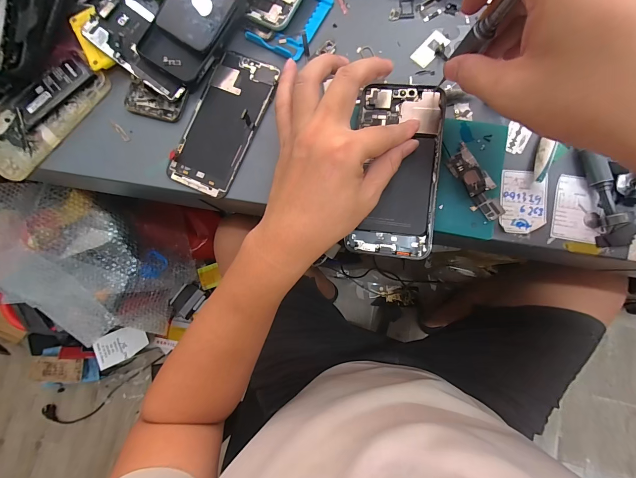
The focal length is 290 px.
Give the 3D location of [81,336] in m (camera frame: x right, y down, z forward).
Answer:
(-0.546, 0.226, 0.670)

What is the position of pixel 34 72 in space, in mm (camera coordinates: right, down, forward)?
(-313, -184, 320)

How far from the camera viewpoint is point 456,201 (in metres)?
0.26

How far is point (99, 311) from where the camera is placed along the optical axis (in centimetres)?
68.2

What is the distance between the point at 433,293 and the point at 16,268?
3.577 feet

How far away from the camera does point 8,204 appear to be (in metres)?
0.69

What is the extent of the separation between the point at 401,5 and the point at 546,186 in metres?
0.24

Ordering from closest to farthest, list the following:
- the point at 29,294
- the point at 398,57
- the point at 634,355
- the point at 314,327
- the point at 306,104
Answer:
the point at 306,104
the point at 398,57
the point at 314,327
the point at 29,294
the point at 634,355

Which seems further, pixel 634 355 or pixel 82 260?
pixel 634 355

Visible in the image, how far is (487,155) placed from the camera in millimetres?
263

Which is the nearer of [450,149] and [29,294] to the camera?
[450,149]

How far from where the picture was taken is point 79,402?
1042 millimetres

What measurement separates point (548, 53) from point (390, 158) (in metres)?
0.11

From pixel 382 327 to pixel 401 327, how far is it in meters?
0.13

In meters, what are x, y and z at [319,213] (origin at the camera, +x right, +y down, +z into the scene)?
(0.001, -0.019, 0.212)

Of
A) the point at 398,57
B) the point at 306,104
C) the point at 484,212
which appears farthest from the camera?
the point at 398,57

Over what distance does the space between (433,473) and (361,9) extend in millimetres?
440

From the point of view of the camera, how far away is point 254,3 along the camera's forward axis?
0.31 metres

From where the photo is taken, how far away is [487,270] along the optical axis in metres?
0.93

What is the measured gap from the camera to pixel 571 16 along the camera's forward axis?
0.438ft

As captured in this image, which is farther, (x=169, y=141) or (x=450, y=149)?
(x=169, y=141)

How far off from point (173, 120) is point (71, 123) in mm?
124

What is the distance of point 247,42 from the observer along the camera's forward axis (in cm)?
31.9
